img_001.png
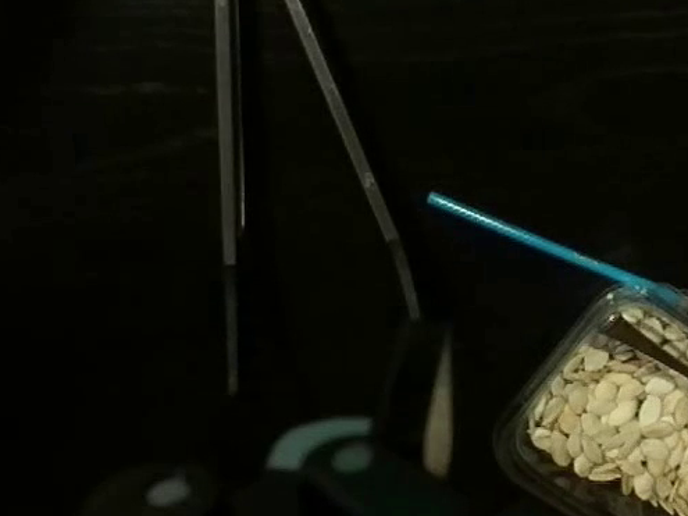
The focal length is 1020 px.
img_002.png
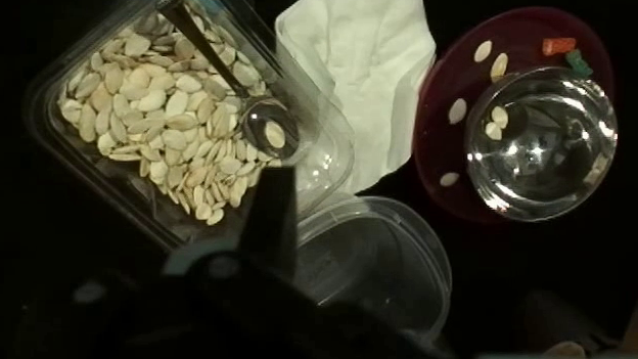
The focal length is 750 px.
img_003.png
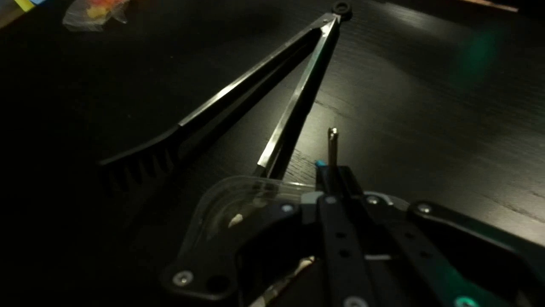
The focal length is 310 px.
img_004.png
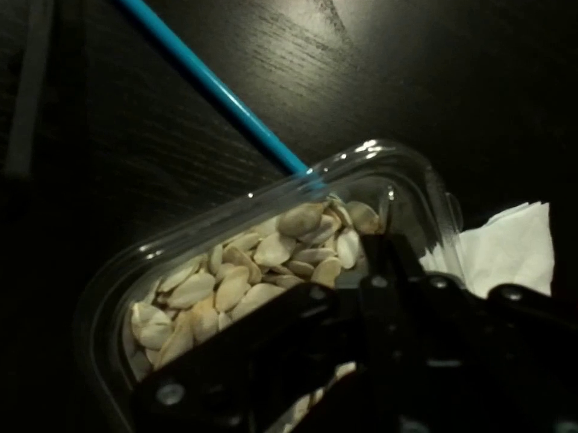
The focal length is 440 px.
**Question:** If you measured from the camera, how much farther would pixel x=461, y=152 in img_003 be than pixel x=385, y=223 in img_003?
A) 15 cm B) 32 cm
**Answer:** A

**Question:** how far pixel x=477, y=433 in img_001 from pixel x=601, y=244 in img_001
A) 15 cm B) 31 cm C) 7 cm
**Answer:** A

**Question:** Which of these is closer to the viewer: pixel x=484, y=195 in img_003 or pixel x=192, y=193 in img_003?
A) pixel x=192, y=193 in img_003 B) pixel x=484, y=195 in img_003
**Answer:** B

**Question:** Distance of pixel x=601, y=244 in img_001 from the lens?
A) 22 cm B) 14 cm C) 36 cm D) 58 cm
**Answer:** D

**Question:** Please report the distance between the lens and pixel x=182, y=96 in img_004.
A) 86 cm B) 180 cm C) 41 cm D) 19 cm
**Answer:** D

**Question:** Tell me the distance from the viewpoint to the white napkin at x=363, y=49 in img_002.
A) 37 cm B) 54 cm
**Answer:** B

